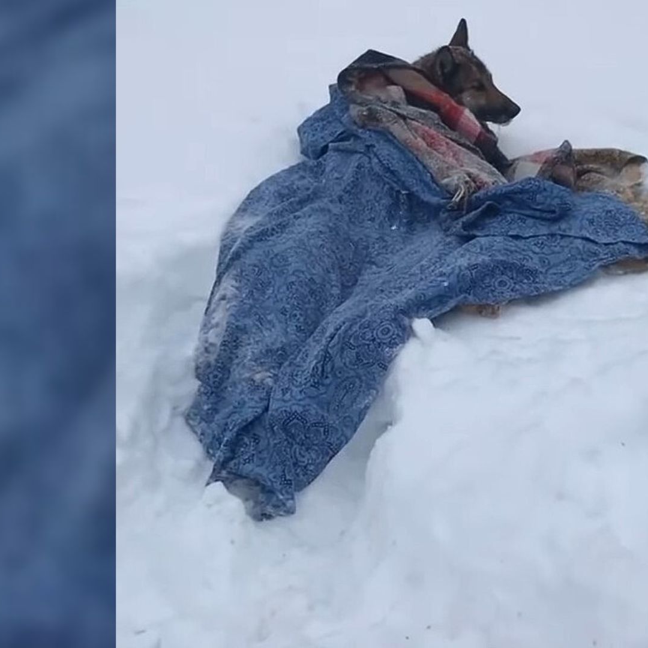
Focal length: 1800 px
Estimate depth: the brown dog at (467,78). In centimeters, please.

Around 471 cm.

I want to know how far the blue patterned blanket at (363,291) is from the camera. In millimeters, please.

Around 4265 mm.

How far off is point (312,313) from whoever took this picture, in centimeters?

Around 422 cm.

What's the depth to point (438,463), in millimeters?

Around 3940 mm.

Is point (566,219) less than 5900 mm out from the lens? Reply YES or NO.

YES.

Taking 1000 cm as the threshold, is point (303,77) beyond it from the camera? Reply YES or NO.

NO.

